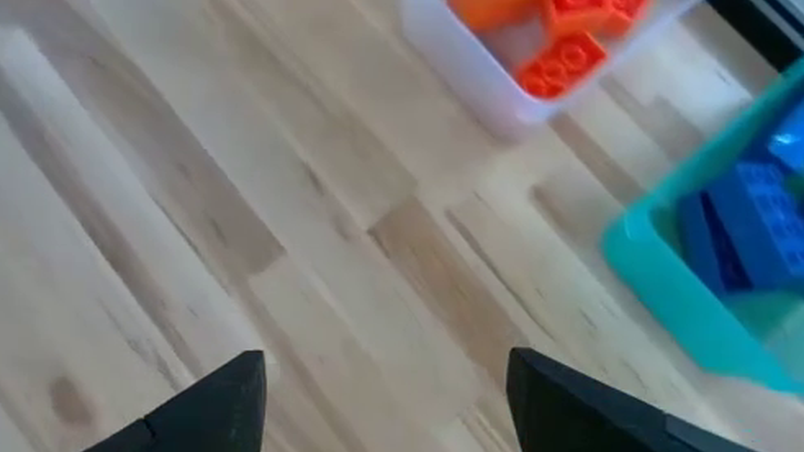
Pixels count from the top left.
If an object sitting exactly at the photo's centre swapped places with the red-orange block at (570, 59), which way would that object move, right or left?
right

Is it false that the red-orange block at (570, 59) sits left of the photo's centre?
yes

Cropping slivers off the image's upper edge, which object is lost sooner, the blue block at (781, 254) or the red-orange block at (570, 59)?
the red-orange block

